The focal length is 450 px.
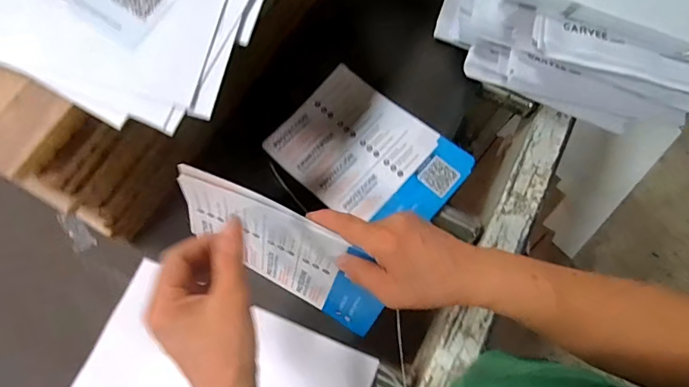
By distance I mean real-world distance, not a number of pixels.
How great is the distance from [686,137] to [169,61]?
173.4 cm

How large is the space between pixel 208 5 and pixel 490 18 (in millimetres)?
317

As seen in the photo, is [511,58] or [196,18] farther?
[511,58]

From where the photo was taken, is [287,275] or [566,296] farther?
[287,275]

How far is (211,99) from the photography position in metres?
0.344

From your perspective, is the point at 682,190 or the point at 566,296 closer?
the point at 566,296

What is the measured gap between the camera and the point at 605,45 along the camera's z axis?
1.539 feet

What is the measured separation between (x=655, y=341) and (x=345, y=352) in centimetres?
27.8

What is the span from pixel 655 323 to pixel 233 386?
0.298 metres

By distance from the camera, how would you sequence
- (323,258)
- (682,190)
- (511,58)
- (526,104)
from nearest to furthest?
(323,258) → (511,58) → (526,104) → (682,190)

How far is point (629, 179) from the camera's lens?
5.564 ft

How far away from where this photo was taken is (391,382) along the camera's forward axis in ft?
1.591

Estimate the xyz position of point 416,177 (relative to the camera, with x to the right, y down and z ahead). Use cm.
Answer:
(8.6, -1.9, 54.0)

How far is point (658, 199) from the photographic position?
1.466 m

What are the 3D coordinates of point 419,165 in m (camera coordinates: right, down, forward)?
(0.091, -0.034, 0.544)

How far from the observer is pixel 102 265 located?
1.709 ft

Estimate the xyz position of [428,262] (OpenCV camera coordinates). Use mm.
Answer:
(61, 50, 329)

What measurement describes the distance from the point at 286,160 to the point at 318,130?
55mm

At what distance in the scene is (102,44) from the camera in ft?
1.114

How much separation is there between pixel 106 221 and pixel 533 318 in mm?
413

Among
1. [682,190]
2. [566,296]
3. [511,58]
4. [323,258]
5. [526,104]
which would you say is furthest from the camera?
[682,190]

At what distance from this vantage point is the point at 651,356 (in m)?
0.323

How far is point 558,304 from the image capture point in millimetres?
328
